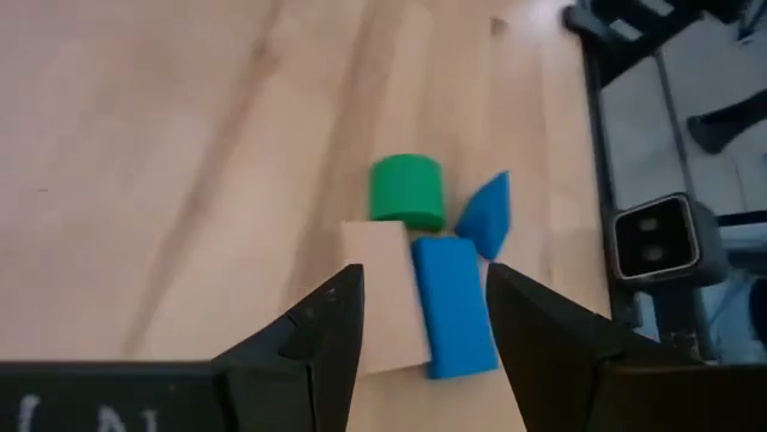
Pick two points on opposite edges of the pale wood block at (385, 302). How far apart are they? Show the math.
Actual size ≈ 6.0 cm
Opposite edges: (373, 221), (395, 368)
Size in the image = √((395 - 373)² + (368 - 221)²) = 149 px
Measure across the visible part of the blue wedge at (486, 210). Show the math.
Actual size ≈ 2.3 cm
Opposite edges: (469, 202), (509, 221)
Size in the image = √((509 - 469)² + (221 - 202)²) = 44 px
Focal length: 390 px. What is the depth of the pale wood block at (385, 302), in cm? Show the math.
Distance from the camera = focal length × actual size / size in the image = 390 × 6.0 / 149 = 15.7 cm
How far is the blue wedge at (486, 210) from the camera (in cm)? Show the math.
Distance from the camera = focal length × actual size / size in the image = 390 × 2.3 / 44 = 20.4 cm
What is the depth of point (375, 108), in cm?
21.2
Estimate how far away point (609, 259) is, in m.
0.240
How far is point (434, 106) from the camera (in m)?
0.232
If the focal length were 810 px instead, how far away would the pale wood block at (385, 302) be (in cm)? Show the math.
Distance from the camera = focal length × actual size / size in the image = 810 × 6.0 / 149 = 32.6 cm
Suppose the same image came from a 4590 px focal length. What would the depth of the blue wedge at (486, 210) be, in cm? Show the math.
Distance from the camera = focal length × actual size / size in the image = 4590 × 2.3 / 44 = 239.9 cm
